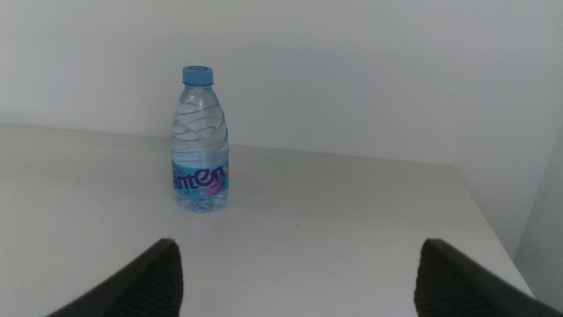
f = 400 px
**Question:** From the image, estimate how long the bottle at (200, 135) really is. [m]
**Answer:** 0.170 m

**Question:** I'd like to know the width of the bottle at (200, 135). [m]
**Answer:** 0.063 m

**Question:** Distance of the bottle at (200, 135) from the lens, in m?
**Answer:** 0.444 m

